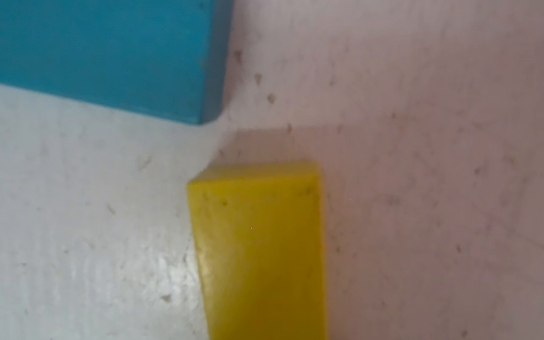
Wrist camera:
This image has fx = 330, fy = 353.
### Find a yellow block. Give the pixel, then the depth in centimeters.
(260,262), 7 cm

### Between the point at (482,83) and the point at (398,229), what's the distance? (in centimeters) Round it.
About 4 cm

### Not the pixel distance, the real one: how far is the point at (196,117) from the point at (37,142)? (in centimeters) Round it.
About 5 cm

